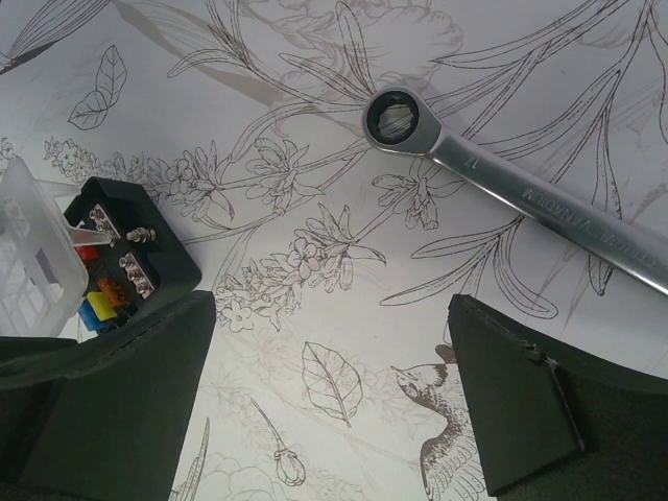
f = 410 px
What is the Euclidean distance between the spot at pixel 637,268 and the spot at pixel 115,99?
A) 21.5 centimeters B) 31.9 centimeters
B)

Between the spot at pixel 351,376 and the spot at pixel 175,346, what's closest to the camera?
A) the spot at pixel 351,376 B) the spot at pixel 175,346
B)

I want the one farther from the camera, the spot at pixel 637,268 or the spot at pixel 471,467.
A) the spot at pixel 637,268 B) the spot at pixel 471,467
B)

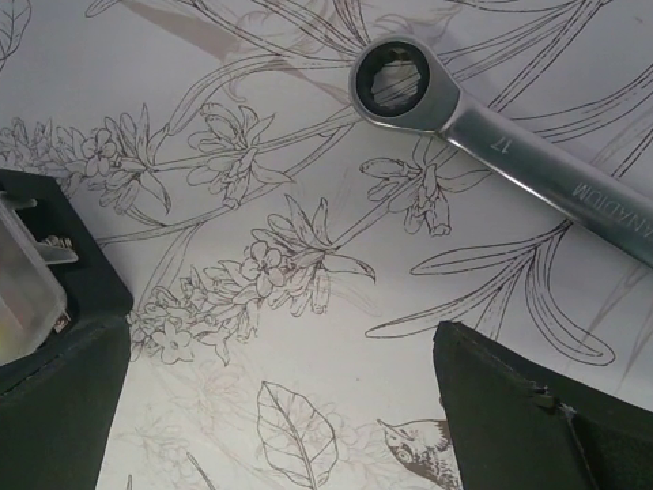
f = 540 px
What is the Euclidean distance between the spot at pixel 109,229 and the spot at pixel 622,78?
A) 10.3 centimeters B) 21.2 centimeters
B)

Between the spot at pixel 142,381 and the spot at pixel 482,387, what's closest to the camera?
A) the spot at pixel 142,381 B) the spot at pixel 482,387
B)

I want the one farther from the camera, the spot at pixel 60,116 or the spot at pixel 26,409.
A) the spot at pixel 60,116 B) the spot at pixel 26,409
A)

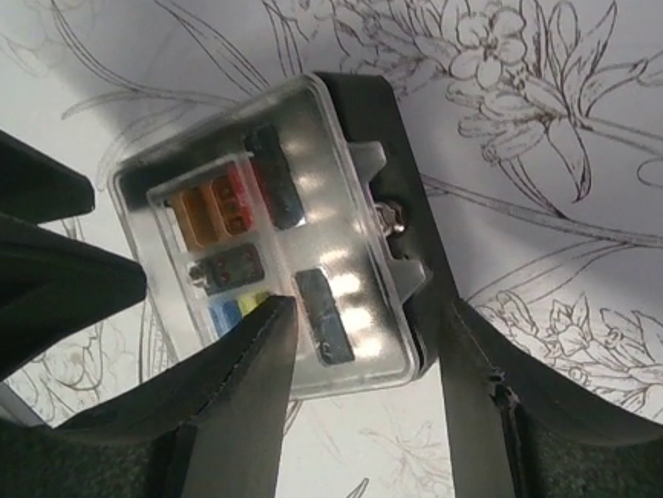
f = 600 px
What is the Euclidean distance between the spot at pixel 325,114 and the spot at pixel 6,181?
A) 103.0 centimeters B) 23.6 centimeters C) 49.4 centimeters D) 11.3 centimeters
D)

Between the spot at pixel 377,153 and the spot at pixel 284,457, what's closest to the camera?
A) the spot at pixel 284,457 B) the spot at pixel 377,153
B)

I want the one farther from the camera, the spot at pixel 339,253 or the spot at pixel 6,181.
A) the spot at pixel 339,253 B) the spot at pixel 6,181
B)

